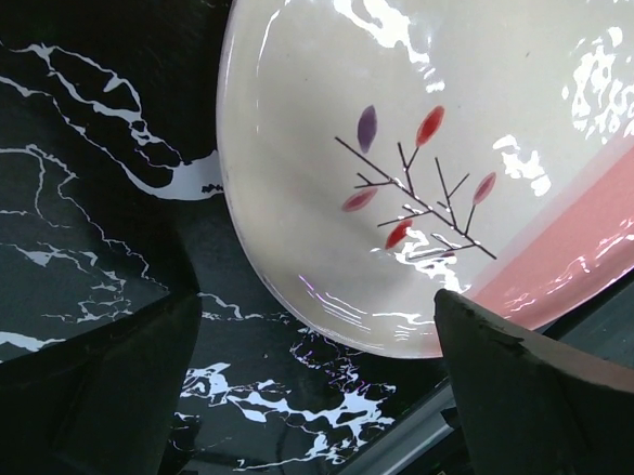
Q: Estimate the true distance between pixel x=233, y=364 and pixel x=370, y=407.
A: 8.9 centimetres
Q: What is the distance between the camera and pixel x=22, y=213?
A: 11.9 centimetres
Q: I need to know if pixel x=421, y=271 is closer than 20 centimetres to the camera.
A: yep
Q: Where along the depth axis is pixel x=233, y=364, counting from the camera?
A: 17.7 centimetres
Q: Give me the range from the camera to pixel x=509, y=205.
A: 16.0 centimetres
